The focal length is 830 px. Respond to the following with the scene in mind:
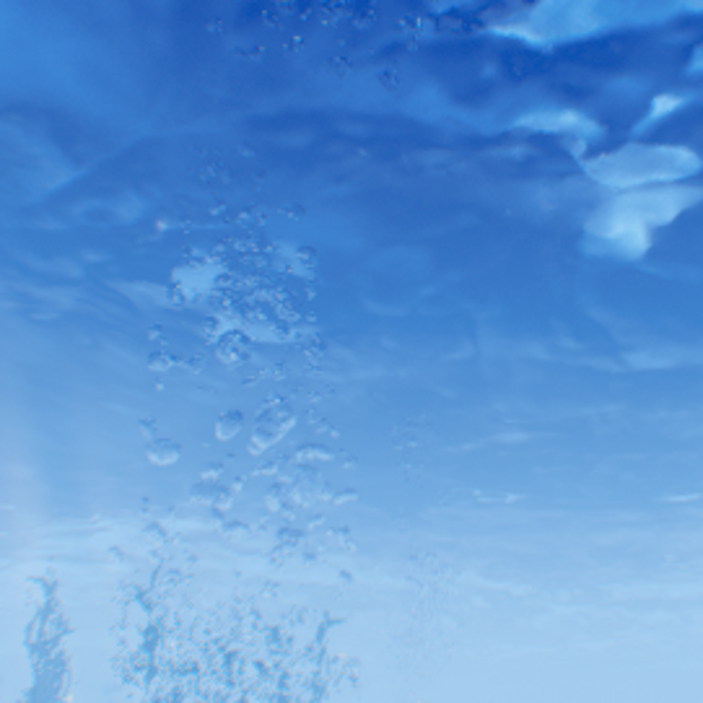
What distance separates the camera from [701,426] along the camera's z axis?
803 inches

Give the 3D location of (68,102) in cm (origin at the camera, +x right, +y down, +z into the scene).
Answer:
(-354, -325, 1144)

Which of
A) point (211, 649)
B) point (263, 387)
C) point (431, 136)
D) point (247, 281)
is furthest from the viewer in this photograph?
point (211, 649)

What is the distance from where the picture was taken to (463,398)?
64.3ft

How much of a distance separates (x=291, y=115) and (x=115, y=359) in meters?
9.18

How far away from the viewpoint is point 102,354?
1854 cm

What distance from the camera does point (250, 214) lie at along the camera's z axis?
1338 centimetres

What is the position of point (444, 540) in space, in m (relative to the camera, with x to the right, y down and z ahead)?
(3.88, 7.41, 32.73)

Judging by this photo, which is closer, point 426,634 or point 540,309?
point 540,309

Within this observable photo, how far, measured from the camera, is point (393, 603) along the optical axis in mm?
46327

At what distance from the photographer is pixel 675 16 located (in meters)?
8.99

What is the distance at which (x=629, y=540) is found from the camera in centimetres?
3178

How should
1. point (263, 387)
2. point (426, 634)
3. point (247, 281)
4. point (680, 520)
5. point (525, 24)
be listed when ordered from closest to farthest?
1. point (525, 24)
2. point (247, 281)
3. point (263, 387)
4. point (680, 520)
5. point (426, 634)

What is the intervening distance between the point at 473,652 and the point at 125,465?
4982 centimetres

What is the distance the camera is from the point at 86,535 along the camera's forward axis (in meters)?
33.7

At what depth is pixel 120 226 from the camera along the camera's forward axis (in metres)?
14.0

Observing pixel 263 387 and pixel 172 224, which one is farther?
pixel 263 387

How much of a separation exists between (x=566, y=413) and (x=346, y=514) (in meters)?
11.7

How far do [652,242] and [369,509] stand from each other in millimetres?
17900

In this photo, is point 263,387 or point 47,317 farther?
point 263,387

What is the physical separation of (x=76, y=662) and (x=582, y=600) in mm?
29138

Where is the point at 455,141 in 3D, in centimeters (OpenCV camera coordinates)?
(149, -293, 1134)

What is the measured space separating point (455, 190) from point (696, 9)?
445 cm
